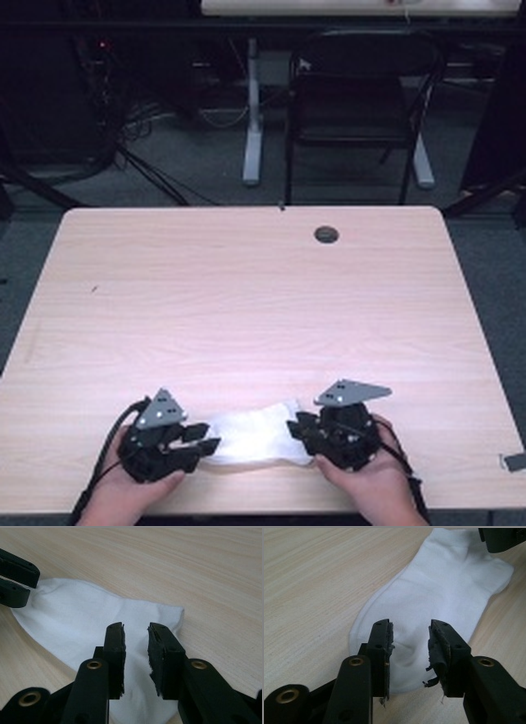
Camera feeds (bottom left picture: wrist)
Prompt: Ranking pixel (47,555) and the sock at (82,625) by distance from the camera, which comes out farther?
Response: pixel (47,555)

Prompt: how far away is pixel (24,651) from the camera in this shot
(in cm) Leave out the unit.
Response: 16.5

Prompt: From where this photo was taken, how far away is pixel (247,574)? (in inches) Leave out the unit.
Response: 6.8

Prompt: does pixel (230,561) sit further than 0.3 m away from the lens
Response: no

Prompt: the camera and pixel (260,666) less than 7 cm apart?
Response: no

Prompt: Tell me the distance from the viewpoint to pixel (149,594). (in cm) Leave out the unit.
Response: 17.7

